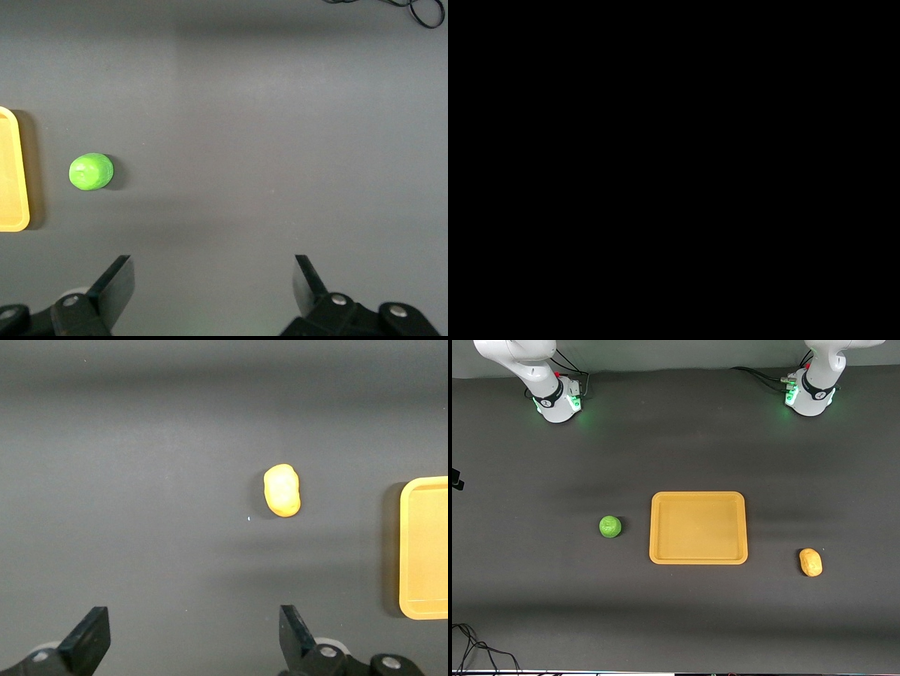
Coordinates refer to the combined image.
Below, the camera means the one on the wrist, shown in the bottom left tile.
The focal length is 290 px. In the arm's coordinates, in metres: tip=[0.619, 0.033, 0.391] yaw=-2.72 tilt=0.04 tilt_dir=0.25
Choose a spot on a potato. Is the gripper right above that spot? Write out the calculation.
Potato: pixel (282, 490)
Going straight down, the gripper lands at: (216, 530)
Error right in the picture ≈ 0.115 m
Error up in the picture ≈ 0.073 m
Picture right, in the arm's axes = (cos(yaw), sin(yaw)) = (cos(-2.72), sin(-2.72)) = (-0.912, -0.409)
Picture up, in the arm's axes = (-sin(yaw), cos(yaw)) = (0.409, -0.912)
Move = error right * picture right + error up * picture up = 0.115 * (-0.912, -0.409) + 0.073 * (0.409, -0.912) = (-0.075, -0.114) m
Target = tip + move = (0.619, 0.033) + (-0.075, -0.114) = (0.544, -0.081) m
Distance to move = sqrt((-0.075)^2 + (-0.114)^2) = 0.136 m
Lined up (within 0.02 m)? 0.136 >= 0.02, so no
